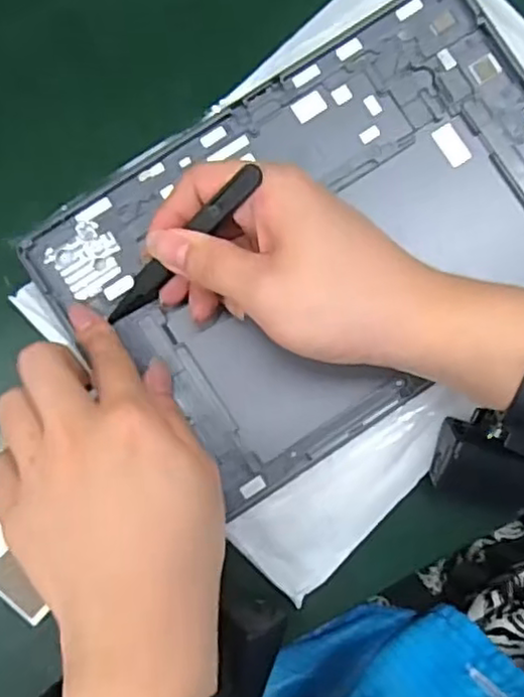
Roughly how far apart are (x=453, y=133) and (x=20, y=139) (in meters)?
0.22

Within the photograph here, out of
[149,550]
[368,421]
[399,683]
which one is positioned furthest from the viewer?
[368,421]

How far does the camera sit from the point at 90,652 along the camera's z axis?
0.25 metres

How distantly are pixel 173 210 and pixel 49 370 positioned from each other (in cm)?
8.4

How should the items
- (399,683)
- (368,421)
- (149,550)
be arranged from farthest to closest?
(368,421), (399,683), (149,550)

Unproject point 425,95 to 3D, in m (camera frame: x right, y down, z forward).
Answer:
(0.082, -0.126, 0.336)

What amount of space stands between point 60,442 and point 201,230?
103 millimetres

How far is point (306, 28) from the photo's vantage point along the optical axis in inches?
13.47

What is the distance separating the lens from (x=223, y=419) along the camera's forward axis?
12.94 inches

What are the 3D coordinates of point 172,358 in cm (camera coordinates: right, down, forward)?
(-4.3, 0.5, 33.0)

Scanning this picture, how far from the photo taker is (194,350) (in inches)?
13.05

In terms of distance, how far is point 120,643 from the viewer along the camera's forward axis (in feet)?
0.80

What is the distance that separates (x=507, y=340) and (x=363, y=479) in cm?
10.8

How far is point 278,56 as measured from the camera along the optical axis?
0.34 meters

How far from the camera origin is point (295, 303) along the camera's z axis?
258 mm

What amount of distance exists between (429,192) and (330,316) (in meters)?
0.12

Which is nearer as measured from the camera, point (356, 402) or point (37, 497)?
point (37, 497)

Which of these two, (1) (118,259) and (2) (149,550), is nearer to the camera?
(2) (149,550)

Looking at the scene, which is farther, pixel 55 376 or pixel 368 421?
pixel 368 421

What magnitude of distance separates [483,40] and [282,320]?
0.630 ft

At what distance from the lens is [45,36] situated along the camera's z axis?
1.121ft

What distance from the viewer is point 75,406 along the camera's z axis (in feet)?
0.91

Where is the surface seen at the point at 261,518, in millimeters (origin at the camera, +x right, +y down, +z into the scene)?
(0, 82, 326)
